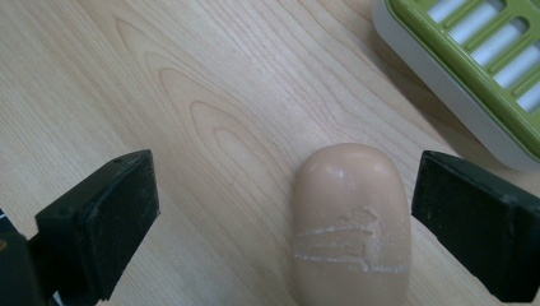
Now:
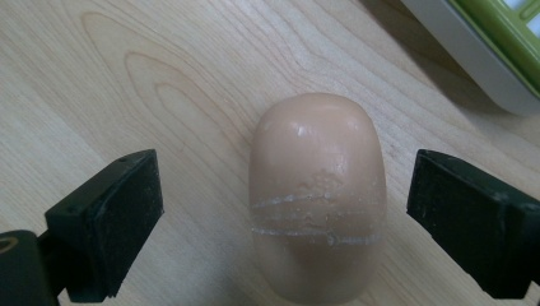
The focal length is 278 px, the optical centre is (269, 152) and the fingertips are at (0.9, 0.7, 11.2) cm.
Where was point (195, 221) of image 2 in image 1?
[238, 247]
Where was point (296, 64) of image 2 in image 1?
[332, 119]
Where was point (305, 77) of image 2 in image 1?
[339, 129]
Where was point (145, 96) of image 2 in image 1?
[205, 136]
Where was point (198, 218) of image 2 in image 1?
[240, 245]
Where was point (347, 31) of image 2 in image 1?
[374, 95]
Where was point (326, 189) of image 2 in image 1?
[362, 222]
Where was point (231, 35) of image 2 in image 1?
[280, 92]
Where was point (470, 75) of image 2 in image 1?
[475, 136]
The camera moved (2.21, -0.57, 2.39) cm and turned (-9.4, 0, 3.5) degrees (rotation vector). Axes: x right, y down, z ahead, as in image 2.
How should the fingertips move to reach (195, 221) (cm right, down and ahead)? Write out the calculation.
Same point in image 1: (238, 247)
Lens distortion: small
Without the rotation = (238, 247) rotated by (9.4, 0, -3.5) degrees = (244, 200)
Parallax in x = 244 - 195 = 49 px
Pixels from centre = 244 - 269 = -25 px
Depth = (focal length * move right - pixels from centre * move ahead) / parallax = (278 * 2.21 - (-25) * 2.39) / 49 = (614.38 - (-59.75)) / 49 = 674.13 / 49 = 13.8 cm
Right of the camera = (x - centre x) * depth / focal length = (195 - 269) * 13.8 / 278 = -3.7 cm
Down from the camera = (y - centre y) * depth / focal length = (221 - 152) * 13.8 / 278 = 3.4 cm
Offset = (right, down, depth) - fingertips = (-3.7, 3.4, 13.8) - (0.9, 0.7, 11.2) = (-4.6, 2.7, 2.6) cm
Between the fingers? no
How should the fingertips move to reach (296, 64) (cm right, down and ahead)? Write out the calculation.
Same point in image 1: (332, 119)
Lens distortion: small
Without the rotation = (332, 119) rotated by (9.4, 0, -3.5) degrees = (331, 67)
Parallax in x = 331 - 296 = 35 px
Pixels from centre = 331 - 269 = 62 px
Depth = (focal length * move right - pixels from centre * move ahead) / parallax = (278 * 2.21 - 62 * 2.39) / 35 = (614.38 - 148.18) / 35 = 466.2 / 35 = 13.3 cm
Right of the camera = (x - centre x) * depth / focal length = (296 - 269) * 13.3 / 278 = 1.3 cm
Down from the camera = (y - centre y) * depth / focal length = (64 - 152) * 13.3 / 278 = -4.2 cm
Offset = (right, down, depth) - fingertips = (1.3, -4.2, 13.3) - (0.9, 0.7, 11.2) = (0.4, -4.9, 2.1) cm
Between the fingers? no
